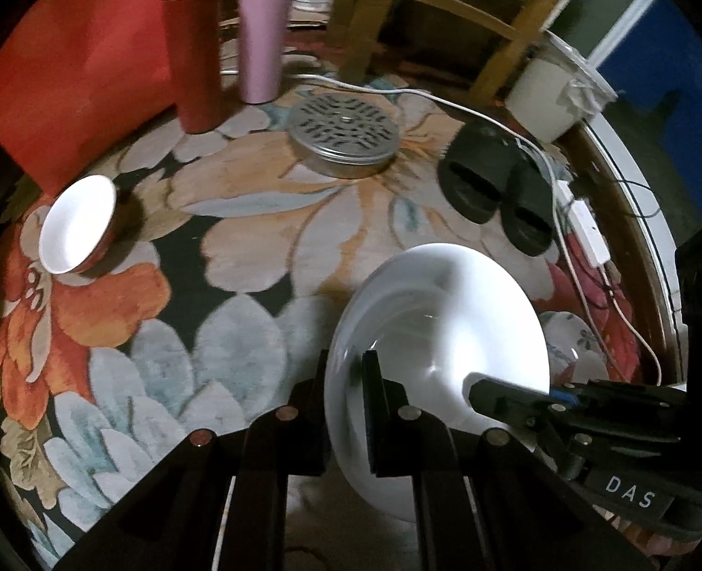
Operator: What depth would a depth sensor at the camera report for pixel (142, 365) (centimetres)?
Robot: 19.7
Operator: Is pixel (518, 123) further away from the camera than pixel (471, 203)?
Robot: yep
Operator: How far off is pixel (575, 175) from whoever took this picture (centimetres)?
Robot: 51.8
